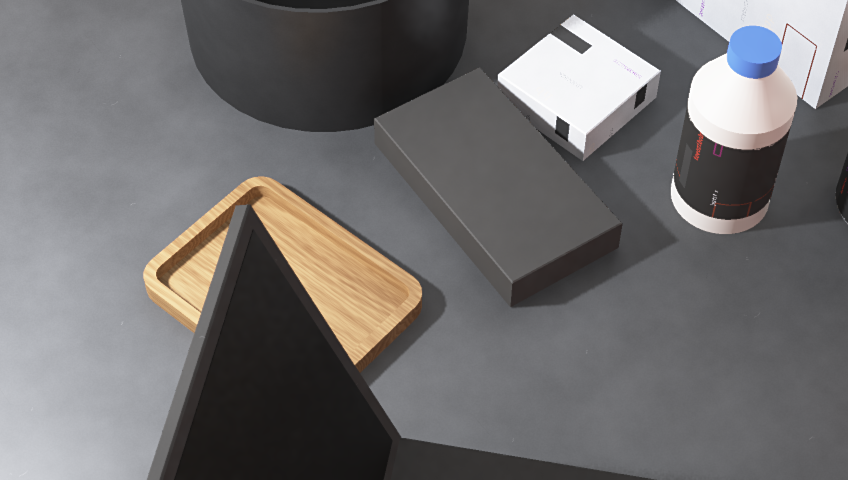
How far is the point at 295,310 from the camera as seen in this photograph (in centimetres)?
82.3

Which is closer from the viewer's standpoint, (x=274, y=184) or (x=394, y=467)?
(x=394, y=467)

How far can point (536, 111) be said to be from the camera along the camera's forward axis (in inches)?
42.42

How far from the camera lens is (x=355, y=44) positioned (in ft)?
3.355

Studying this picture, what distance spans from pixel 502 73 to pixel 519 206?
0.111 metres

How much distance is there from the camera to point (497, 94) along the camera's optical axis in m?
1.074

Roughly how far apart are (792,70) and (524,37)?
0.184 m

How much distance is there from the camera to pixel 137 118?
3.595 ft

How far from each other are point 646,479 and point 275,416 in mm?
238

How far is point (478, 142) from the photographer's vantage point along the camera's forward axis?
1.049 metres

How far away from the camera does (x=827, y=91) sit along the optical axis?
43.13 inches

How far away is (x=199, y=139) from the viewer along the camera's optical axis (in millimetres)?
1085

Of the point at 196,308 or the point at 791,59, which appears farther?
the point at 791,59

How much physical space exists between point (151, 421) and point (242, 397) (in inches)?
8.13

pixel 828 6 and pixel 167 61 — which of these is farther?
pixel 167 61

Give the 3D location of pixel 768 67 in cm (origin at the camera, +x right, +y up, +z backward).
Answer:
(19.8, 9.9, -94.2)

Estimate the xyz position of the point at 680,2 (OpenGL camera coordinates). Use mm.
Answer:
(181, 168, -1159)

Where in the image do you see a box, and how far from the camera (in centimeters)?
(497, 185), 102.8 centimeters
